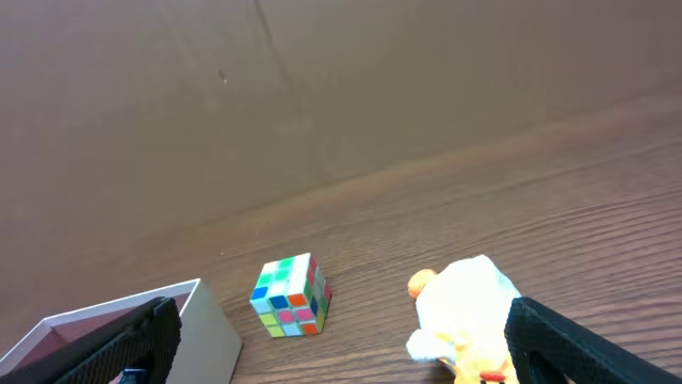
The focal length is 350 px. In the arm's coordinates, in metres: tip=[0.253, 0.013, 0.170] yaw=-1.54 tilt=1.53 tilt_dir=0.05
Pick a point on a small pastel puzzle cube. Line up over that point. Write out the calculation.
Small pastel puzzle cube: at (290, 296)
Spot straight below the gripper: below the picture
Error right in the picture ~ -0.095 m
Error up in the picture ~ 0.173 m
Picture right, in the arm's axes = (cos(yaw), sin(yaw)) = (cos(-1.54), sin(-1.54)) = (0.031, -1.000)
Picture up, in the arm's axes = (-sin(yaw), cos(yaw)) = (1.000, 0.031)
Move = error right * picture right + error up * picture up = -0.095 * (0.031, -1.000) + 0.173 * (1.000, 0.031) = (0.170, 0.100) m
Target = tip + move = (0.253, 0.013) + (0.170, 0.100) = (0.423, 0.113) m
Distance to move = sqrt(0.170**2 + 0.100**2) = 0.197 m
Lined up to begin with (within 0.02 m)? 0.197 >= 0.02, so no
